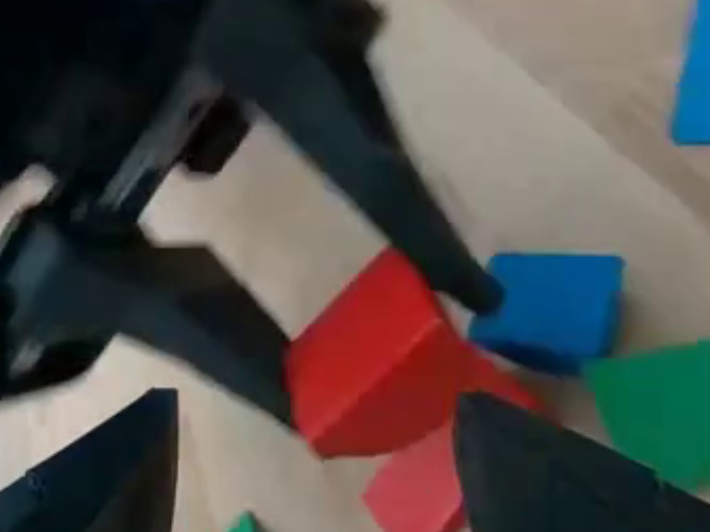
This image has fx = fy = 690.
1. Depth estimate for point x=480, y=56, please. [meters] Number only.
0.299
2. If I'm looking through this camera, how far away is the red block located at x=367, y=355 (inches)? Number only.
5.2
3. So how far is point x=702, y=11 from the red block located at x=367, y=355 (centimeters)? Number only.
17.2
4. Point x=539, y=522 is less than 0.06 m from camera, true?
no
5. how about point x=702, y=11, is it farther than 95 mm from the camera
yes
